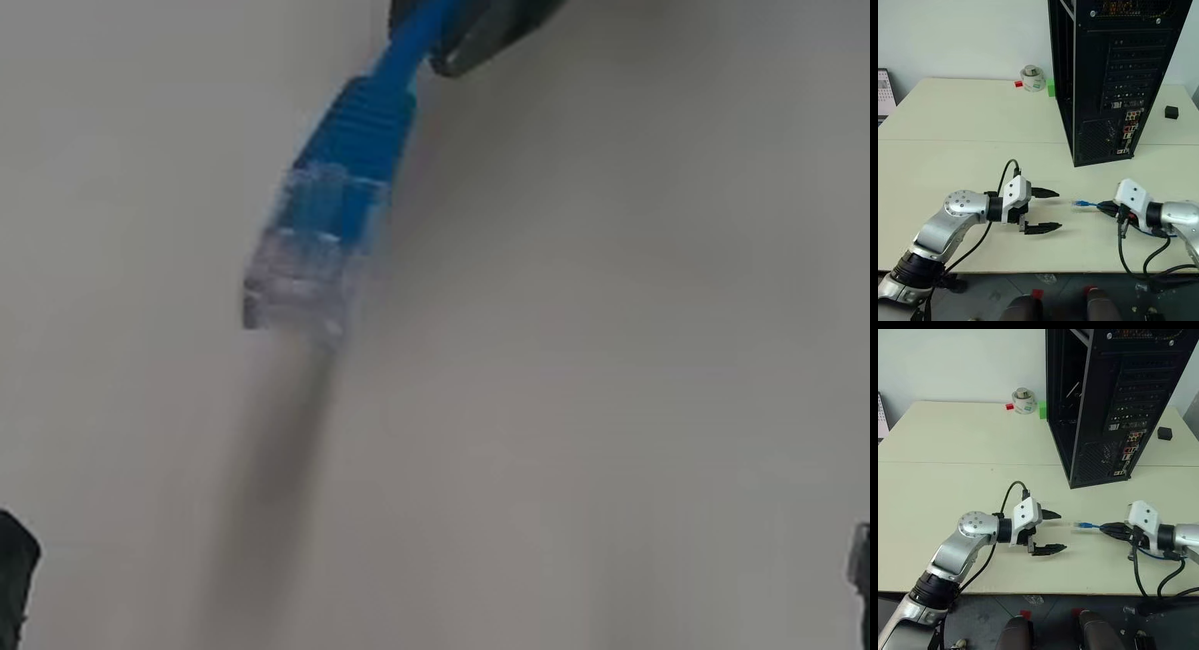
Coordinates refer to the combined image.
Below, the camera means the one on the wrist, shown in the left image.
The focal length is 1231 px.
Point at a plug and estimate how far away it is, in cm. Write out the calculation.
Pixel: (303, 257)
Endpoints: (313, 132), (396, 164)
Apparent size = √((396 - 313)² + (164 - 132)²) = 89 px
Actual size ≈ 1.1 cm
Distance = focal length × actual size / apparent size = 1231 × 1.1 / 89 = 15.2 cm
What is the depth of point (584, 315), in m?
0.208
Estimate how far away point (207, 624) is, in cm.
17.0
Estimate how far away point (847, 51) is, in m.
0.258
